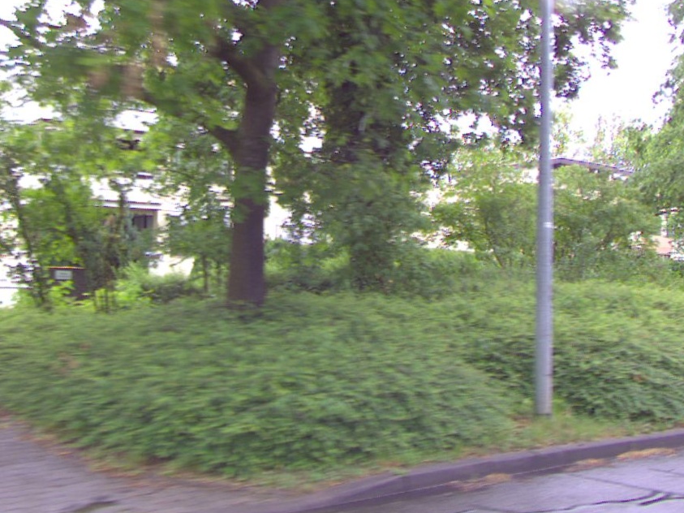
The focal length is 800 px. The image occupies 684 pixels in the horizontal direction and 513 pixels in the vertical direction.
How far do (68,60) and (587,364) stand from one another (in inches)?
265

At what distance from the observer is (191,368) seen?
710 centimetres

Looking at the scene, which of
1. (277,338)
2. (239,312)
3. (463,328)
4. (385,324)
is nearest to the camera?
(277,338)

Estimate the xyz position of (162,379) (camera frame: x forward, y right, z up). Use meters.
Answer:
(7.02, -1.61, -1.06)

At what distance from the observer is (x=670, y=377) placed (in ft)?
31.8

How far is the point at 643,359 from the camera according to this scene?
9793mm

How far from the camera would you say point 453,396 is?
7.61 meters

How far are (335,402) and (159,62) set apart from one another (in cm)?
295

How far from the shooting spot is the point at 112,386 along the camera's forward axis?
7097mm

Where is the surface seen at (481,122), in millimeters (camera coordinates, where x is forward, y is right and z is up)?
(9100, 1475, 1402)

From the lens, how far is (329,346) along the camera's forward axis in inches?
309

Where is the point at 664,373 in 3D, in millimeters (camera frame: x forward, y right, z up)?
(9802, 3598, -1289)

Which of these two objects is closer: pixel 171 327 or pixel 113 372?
pixel 113 372

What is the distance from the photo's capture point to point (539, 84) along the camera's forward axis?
28.7 feet

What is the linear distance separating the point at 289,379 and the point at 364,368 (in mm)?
750

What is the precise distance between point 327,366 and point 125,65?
321cm

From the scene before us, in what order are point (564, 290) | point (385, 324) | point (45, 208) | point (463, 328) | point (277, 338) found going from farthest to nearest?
point (45, 208)
point (564, 290)
point (463, 328)
point (385, 324)
point (277, 338)

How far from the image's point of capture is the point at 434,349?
9123 mm

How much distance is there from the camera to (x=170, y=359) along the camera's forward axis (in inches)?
297

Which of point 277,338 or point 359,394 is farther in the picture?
point 277,338

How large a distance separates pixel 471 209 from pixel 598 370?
49.2ft

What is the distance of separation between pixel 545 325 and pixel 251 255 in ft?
12.2
